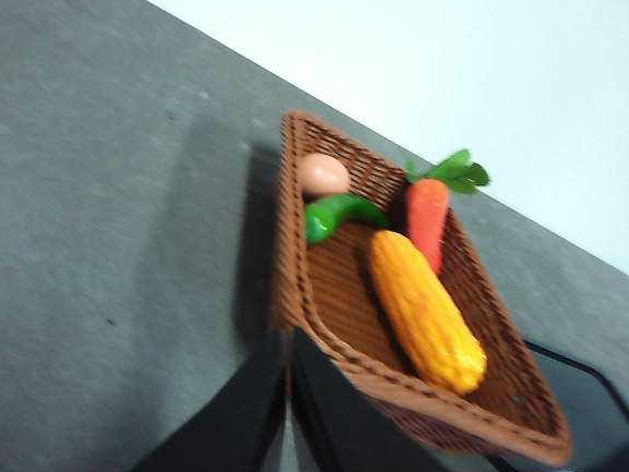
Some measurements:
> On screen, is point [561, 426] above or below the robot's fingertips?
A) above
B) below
B
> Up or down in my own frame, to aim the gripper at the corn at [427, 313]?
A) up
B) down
B
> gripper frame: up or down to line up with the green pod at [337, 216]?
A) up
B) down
B
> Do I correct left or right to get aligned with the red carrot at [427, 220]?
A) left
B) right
B
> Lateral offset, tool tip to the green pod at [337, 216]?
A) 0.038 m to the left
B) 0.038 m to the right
B
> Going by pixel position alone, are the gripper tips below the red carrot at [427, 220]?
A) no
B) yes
B
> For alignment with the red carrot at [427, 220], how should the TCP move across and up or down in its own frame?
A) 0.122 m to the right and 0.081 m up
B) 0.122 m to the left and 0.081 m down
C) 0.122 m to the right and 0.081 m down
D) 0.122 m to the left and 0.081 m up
C
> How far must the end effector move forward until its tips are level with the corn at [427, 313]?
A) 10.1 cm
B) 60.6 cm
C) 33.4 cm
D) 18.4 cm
D
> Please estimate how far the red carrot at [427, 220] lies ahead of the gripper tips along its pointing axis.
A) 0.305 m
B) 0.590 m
A
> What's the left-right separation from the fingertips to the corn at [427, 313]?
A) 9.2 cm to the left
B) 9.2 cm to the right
B
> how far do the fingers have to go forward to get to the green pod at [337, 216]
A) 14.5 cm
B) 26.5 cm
B
